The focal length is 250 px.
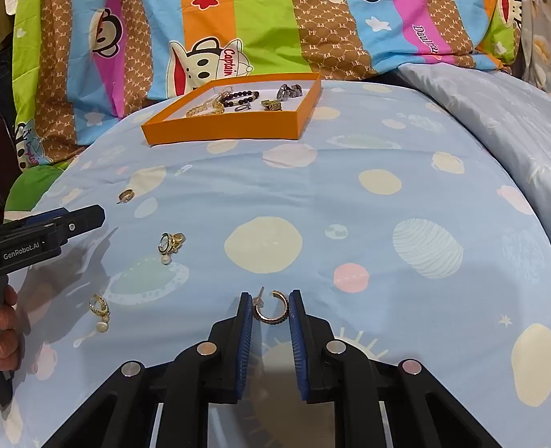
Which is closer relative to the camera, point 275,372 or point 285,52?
point 275,372

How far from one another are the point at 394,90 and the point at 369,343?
0.43m

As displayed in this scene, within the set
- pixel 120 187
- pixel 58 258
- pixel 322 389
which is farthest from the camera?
pixel 120 187

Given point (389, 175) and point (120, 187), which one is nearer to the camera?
point (389, 175)

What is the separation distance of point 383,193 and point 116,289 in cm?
20.5

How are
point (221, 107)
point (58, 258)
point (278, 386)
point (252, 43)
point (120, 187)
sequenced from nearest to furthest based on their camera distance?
point (278, 386), point (58, 258), point (120, 187), point (221, 107), point (252, 43)

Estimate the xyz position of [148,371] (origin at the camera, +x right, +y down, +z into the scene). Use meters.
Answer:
(-0.042, 0.047, 0.063)

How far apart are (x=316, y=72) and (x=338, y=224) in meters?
0.48

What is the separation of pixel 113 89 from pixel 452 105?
2.693 feet

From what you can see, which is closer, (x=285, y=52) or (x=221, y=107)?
(x=221, y=107)

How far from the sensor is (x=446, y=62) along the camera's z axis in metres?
0.41

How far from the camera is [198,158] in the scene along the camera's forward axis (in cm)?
24.6

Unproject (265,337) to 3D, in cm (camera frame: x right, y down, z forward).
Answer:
(-0.5, 5.5, 11.3)

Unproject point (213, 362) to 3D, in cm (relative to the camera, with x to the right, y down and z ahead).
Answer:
(-2.0, 4.4, 6.9)

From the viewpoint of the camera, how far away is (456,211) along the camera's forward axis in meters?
0.15

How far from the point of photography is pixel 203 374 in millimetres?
64

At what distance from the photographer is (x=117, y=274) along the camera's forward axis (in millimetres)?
152

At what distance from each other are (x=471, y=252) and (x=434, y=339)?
0.231ft

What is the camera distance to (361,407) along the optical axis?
0.05 meters

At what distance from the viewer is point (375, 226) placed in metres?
0.15

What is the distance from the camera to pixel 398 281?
12.3cm

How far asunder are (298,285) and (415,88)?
1.568ft

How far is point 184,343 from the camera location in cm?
11.4
